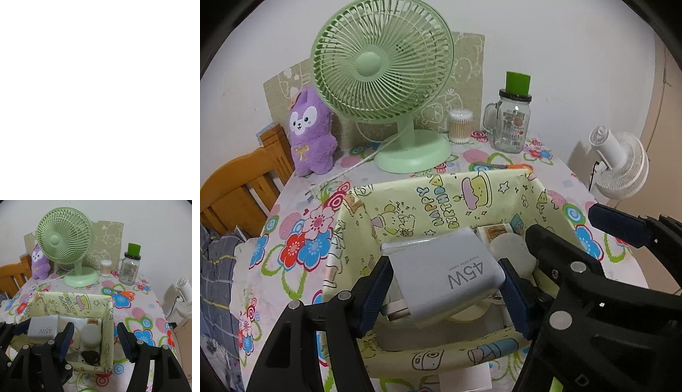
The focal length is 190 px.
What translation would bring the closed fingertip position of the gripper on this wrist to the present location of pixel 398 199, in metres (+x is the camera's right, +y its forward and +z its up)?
(-0.043, 0.047, 0.046)

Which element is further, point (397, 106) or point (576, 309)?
point (397, 106)

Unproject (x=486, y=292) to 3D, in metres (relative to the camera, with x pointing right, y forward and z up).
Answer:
(0.024, 0.093, -0.045)

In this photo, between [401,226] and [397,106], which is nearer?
[401,226]

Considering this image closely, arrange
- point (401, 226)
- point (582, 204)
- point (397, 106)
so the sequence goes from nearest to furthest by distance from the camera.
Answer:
point (401, 226) < point (397, 106) < point (582, 204)

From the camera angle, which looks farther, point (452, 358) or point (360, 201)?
point (360, 201)

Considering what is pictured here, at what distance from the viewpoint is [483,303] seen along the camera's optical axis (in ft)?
0.515

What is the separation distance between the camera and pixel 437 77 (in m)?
0.207

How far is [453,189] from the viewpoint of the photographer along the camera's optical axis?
184mm

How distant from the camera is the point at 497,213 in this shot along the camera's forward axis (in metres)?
0.214

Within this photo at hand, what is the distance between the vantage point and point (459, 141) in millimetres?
424

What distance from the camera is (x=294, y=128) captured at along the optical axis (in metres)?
0.291

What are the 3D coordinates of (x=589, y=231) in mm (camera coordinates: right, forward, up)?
(247, 239, -34)

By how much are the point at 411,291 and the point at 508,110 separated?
382 millimetres

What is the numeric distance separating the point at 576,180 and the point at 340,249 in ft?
1.448

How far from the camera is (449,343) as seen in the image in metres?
0.148

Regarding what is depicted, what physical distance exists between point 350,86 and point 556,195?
38.4 centimetres

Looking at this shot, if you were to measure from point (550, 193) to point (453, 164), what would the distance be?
0.654ft

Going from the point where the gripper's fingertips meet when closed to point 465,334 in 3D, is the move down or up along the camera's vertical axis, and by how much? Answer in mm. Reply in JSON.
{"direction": "down", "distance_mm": 89}

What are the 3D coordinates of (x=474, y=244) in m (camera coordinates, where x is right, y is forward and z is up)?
(0.018, 0.108, -0.020)

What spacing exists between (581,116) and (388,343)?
2.739 feet

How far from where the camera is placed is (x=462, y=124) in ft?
1.287

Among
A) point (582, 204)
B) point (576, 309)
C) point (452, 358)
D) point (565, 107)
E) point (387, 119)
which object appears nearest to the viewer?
point (576, 309)

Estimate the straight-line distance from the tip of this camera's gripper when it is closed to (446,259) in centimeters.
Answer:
3.1

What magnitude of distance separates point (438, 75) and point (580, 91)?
0.586 metres

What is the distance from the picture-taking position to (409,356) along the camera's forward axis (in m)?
0.078

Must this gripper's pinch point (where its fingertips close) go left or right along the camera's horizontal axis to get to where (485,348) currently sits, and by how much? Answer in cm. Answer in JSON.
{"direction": "right", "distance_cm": 2.2}
